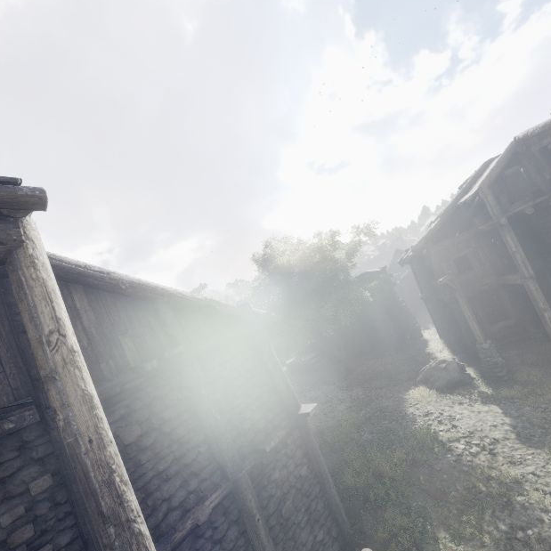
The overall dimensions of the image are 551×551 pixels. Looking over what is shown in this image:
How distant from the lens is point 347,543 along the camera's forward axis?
7.72 metres

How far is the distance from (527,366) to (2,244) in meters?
18.2

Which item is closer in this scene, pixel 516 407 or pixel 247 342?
pixel 247 342

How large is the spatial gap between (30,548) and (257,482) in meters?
4.07

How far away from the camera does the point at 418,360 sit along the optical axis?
18.5 metres

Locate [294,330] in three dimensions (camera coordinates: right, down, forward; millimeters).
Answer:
(1187, 3523, 18124)

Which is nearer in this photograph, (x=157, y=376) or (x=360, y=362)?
(x=157, y=376)

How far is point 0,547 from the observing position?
12.6 ft

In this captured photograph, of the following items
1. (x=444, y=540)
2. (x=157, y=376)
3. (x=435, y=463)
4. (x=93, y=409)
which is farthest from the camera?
(x=435, y=463)

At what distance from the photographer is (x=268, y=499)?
6603mm

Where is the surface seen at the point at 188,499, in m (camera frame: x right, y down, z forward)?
(-1.68, 4.33, 5.54)

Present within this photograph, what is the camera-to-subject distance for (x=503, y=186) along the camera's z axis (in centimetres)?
1484

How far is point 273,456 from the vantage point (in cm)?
717

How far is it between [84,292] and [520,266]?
1615cm

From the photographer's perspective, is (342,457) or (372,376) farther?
(372,376)

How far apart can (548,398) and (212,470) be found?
11.9 metres

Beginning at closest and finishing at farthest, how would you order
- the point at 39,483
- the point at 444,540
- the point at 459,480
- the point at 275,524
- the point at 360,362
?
the point at 39,483, the point at 275,524, the point at 444,540, the point at 459,480, the point at 360,362

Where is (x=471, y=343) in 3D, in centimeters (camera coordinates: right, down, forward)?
(1028, 357, 1494)

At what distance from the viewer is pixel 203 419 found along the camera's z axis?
6.28 metres

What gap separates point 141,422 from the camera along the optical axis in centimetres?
558

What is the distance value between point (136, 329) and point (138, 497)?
3.01 meters

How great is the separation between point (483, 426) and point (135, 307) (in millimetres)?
11806

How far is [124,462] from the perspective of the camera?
16.9 ft
